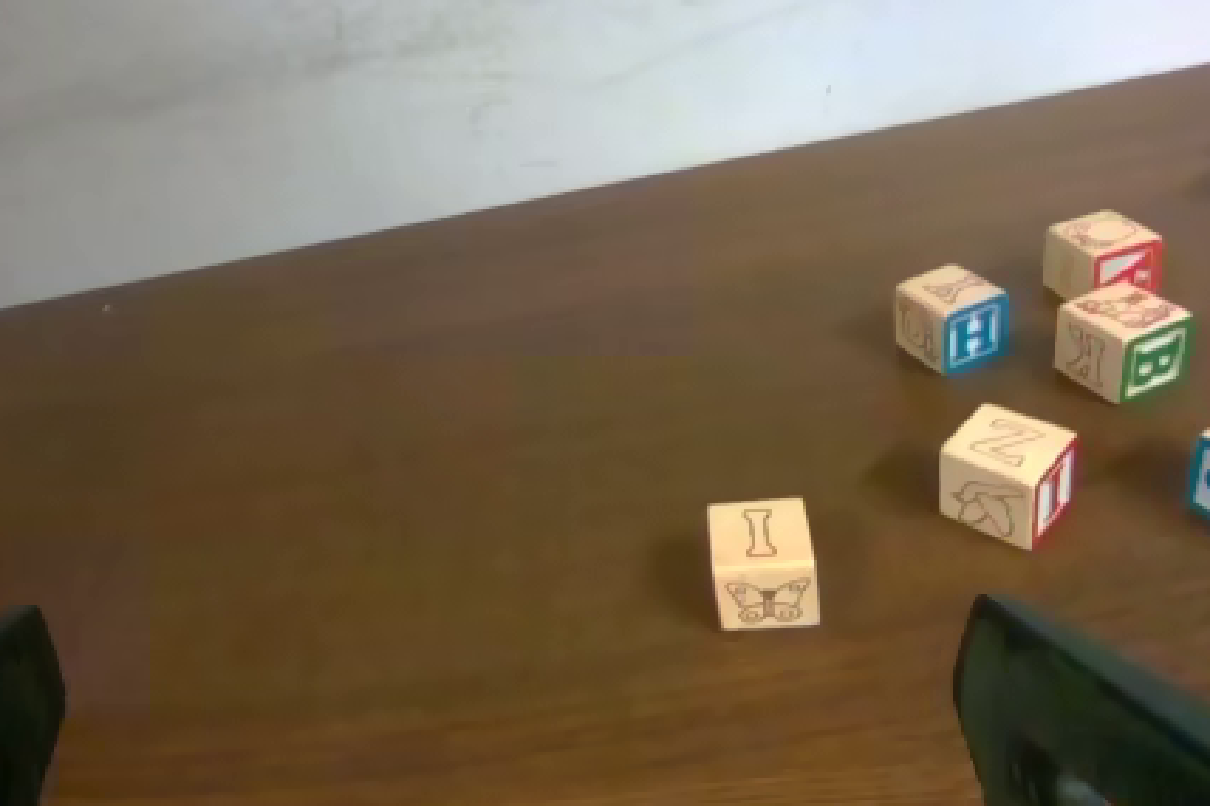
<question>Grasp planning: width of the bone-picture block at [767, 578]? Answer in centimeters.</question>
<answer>About 2.9 centimeters, judging by the image.</answer>
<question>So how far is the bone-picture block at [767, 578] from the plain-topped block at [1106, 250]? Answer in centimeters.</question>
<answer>21.7 centimeters or so.</answer>
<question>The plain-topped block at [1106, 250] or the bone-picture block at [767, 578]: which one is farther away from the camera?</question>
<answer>The plain-topped block lies farther out.</answer>
